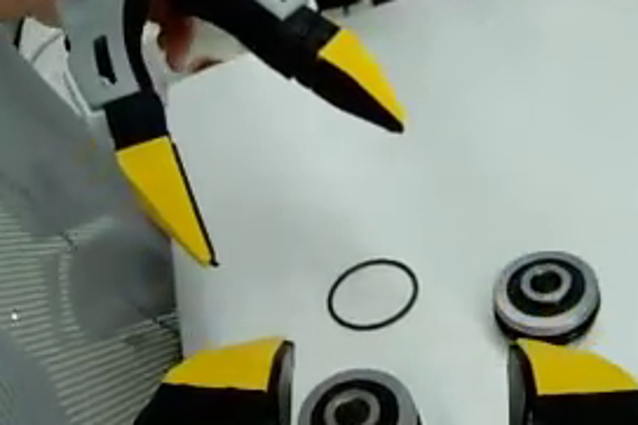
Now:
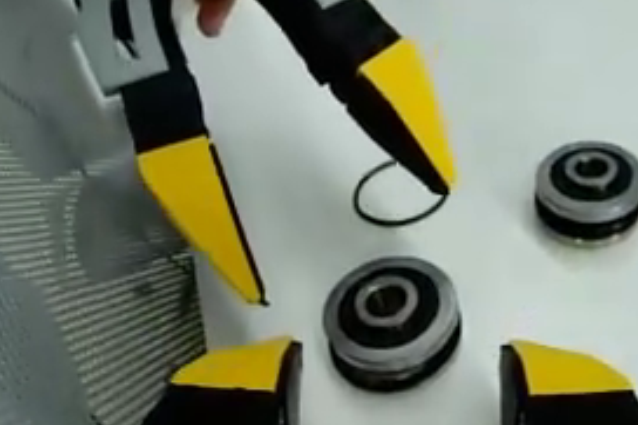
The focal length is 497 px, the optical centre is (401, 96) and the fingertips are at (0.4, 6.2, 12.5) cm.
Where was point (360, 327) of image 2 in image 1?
out of view
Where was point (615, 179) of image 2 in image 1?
[570, 289]
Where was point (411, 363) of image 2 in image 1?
out of view
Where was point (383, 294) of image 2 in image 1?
[350, 407]
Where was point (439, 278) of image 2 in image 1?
[399, 389]
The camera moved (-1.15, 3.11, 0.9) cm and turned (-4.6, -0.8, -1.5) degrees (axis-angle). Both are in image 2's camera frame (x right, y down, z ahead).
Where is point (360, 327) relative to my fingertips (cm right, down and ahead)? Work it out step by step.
Same point in image 1: out of view, so can't triangulate
Depth ≈ 13.4 cm
Right of the camera ≈ -1.2 cm
Down from the camera ≈ 6.8 cm
From the fingertips = (right, down, depth) - fingertips = (-1.2, 6.8, 13.4) - (0.4, 6.2, 12.5) = (-1.6, 0.6, 0.9) cm
Between the fingers? maybe
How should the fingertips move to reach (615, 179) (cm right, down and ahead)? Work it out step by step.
Same point in image 1: (570, 289)
Lens distortion: too large to triangulate
Depth ≈ 16.5 cm
Right of the camera ≈ 7.7 cm
Down from the camera ≈ 3.0 cm
From the fingertips = (right, down, depth) - fingertips = (7.7, 3.0, 16.5) - (0.4, 6.2, 12.5) = (7.3, -3.2, 4.0) cm
Between the fingers? no
